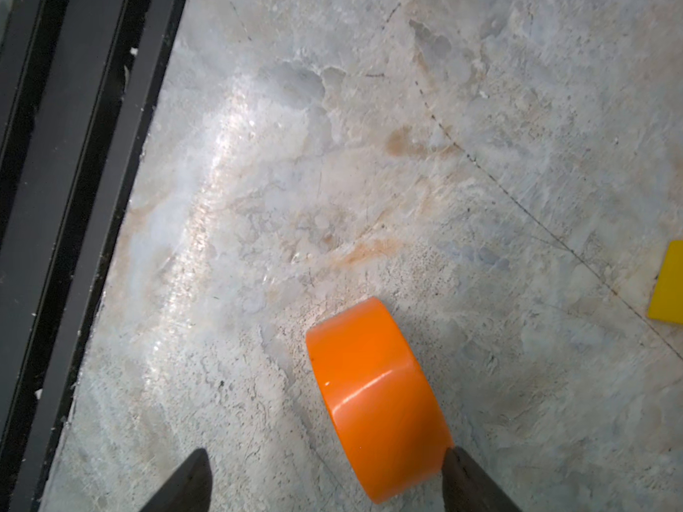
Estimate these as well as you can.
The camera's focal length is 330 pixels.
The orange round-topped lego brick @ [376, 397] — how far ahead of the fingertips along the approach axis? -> 18 millimetres
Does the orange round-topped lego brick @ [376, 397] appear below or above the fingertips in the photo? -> above
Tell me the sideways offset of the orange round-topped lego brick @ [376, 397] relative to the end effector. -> right: 18 millimetres
